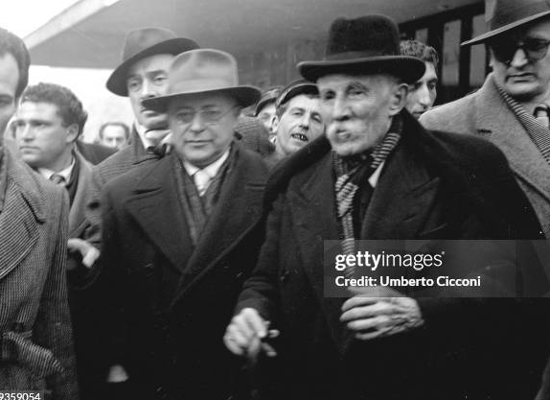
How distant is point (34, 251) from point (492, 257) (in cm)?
157

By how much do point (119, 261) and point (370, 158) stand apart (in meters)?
0.97

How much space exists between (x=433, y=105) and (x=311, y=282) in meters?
0.70

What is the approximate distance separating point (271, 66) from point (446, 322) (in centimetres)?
106

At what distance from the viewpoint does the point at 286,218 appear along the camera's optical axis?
258 cm

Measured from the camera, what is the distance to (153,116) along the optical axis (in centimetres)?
282

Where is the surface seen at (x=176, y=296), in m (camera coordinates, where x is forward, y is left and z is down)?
(2.69, 0.34, 0.34)

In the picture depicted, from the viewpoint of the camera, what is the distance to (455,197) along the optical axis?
2429mm

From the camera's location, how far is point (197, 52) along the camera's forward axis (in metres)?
2.77

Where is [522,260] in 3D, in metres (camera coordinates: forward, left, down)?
(2.43, -0.78, 0.19)

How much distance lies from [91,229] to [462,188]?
1.34 m

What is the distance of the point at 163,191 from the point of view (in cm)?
272

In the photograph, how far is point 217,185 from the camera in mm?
2714

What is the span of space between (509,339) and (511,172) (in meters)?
0.53

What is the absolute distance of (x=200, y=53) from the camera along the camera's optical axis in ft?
9.05

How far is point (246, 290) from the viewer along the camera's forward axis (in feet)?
8.49

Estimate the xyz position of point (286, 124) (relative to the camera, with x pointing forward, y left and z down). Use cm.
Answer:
(288, -4, -28)

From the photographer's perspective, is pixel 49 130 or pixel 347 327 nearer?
pixel 347 327

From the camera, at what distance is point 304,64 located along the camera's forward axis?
253 centimetres
